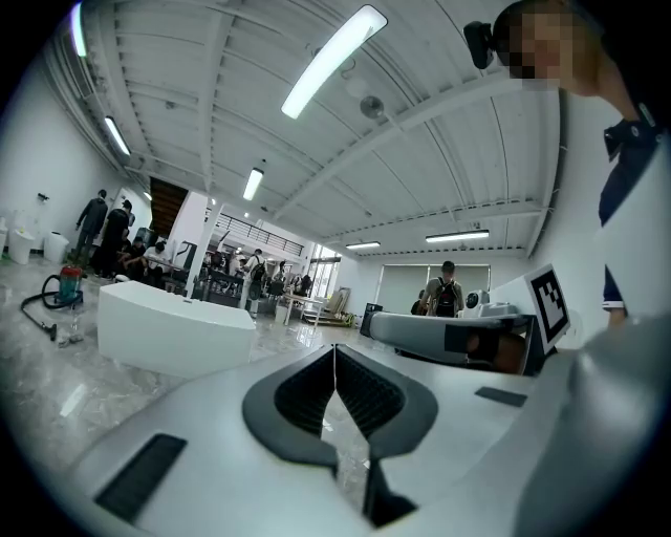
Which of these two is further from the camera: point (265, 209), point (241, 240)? point (241, 240)
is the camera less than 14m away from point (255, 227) yes
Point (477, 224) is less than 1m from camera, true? no
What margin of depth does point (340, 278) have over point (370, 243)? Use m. 2.59m
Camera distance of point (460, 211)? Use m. 2.31m
